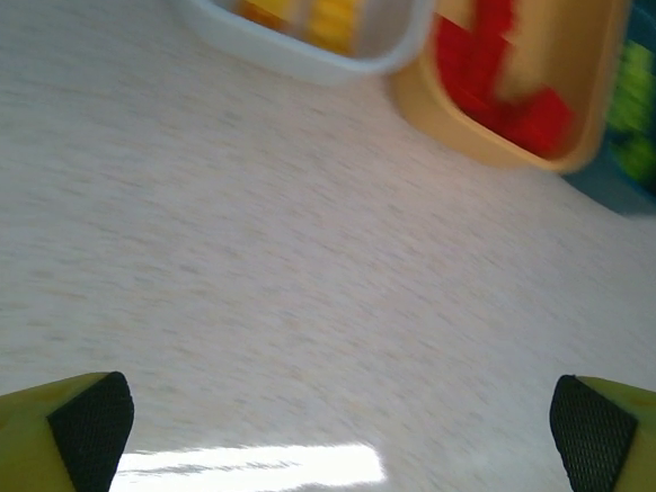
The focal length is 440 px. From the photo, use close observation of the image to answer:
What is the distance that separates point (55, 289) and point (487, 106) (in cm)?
32.7

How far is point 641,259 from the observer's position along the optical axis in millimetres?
443

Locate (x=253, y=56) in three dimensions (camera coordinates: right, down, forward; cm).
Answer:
(-4.8, -12.2, 27.9)

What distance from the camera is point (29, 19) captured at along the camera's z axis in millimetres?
251

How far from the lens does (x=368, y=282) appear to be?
12.82 inches

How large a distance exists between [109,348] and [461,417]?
0.27m

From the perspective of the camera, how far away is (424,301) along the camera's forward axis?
343mm

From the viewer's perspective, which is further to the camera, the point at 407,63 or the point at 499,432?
the point at 499,432

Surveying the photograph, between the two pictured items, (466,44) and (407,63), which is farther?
(466,44)

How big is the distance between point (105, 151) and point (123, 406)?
8.45 inches

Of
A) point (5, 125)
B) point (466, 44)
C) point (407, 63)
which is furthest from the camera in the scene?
point (466, 44)

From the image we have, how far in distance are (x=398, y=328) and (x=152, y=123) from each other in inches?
8.78

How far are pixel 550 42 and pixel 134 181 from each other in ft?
1.23

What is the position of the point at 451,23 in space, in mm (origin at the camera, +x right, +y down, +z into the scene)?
(96, -173, 334)

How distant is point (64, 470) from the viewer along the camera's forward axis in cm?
7.4

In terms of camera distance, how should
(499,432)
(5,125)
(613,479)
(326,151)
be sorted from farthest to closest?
(499,432) > (326,151) > (5,125) > (613,479)

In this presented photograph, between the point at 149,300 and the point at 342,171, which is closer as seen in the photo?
the point at 149,300

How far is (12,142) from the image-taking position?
246mm

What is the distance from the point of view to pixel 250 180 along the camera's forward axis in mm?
296

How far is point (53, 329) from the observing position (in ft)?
0.82

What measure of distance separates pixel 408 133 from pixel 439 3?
0.376ft

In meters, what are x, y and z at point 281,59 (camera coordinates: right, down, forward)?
(-0.029, -0.114, 0.266)

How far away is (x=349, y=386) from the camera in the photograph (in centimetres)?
31.7
